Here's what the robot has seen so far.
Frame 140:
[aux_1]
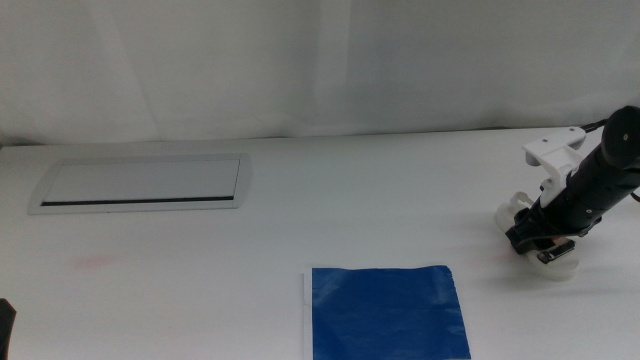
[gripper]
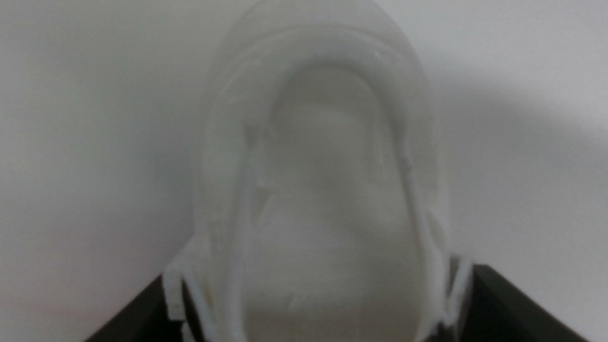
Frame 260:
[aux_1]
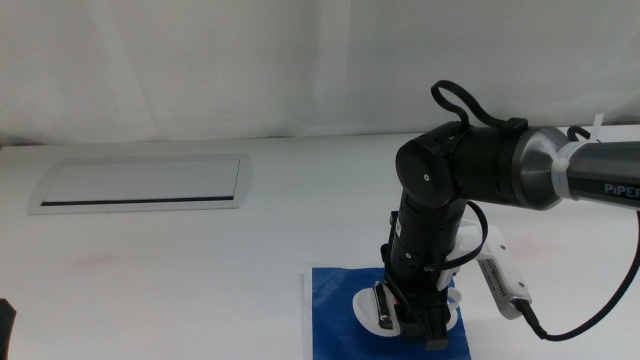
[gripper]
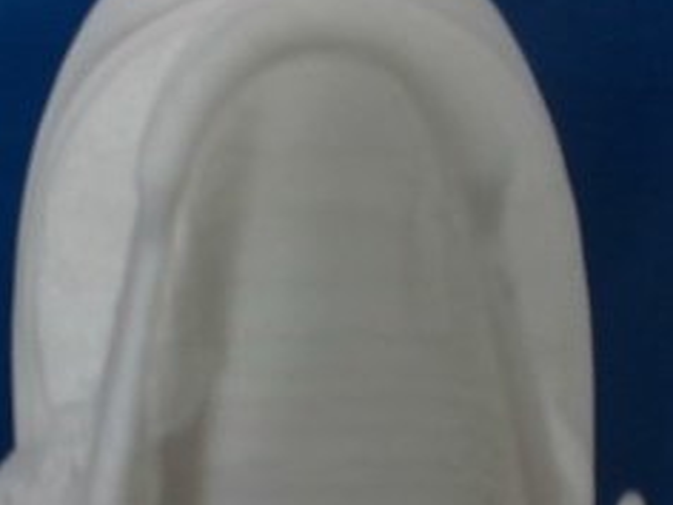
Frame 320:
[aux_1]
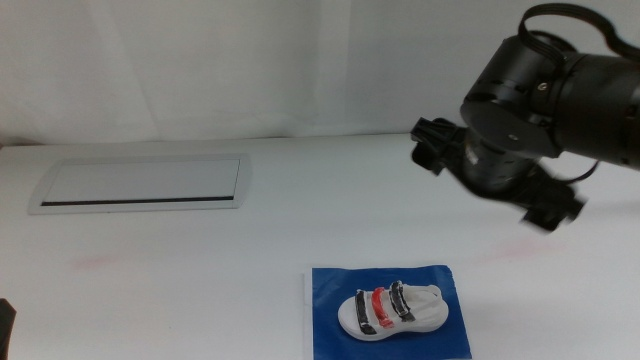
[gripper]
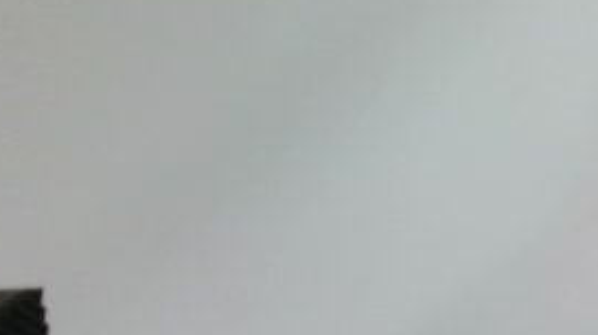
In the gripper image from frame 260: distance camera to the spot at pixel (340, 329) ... 111 mm
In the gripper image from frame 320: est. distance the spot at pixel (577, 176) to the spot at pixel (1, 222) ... 158 mm
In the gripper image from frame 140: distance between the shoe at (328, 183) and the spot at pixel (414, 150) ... 19 mm
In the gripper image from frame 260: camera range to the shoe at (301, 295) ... 111 mm
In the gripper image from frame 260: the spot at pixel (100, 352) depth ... 113 mm
